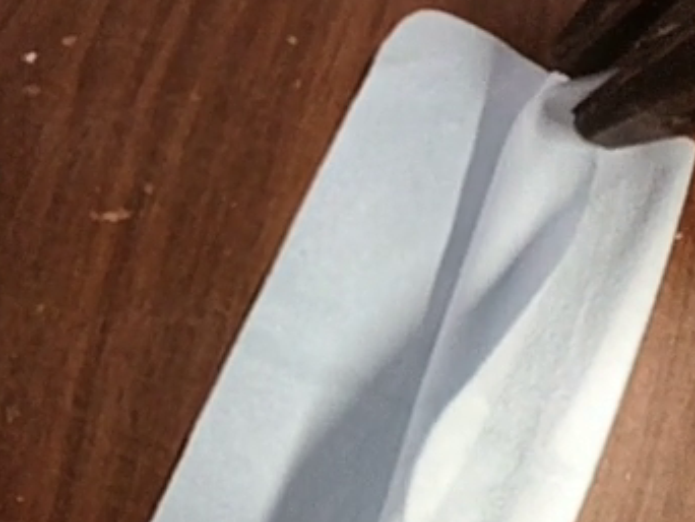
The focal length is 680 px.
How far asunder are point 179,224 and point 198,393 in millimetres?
29

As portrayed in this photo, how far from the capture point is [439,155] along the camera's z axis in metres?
0.127

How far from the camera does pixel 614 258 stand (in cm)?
13.0

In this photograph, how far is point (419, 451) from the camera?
0.379 feet

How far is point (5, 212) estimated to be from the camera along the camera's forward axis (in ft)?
0.354

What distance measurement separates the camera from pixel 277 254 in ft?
0.385

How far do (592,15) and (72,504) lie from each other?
12.0 centimetres

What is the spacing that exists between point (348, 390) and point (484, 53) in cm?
7.3

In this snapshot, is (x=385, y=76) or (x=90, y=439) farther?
(x=385, y=76)

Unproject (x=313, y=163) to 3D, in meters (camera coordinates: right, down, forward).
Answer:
(-0.006, -0.017, 0.122)

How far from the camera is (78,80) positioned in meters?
0.115

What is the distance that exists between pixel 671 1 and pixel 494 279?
0.059 meters

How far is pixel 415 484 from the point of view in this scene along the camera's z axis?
4.50 inches

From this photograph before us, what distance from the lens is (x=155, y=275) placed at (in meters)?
0.112

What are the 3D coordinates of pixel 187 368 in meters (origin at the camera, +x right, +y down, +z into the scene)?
(-0.027, 0.018, 0.111)

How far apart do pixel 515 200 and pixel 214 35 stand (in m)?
0.065

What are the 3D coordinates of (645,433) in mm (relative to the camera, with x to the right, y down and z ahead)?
(61, 35, 128)

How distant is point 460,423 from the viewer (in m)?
0.118
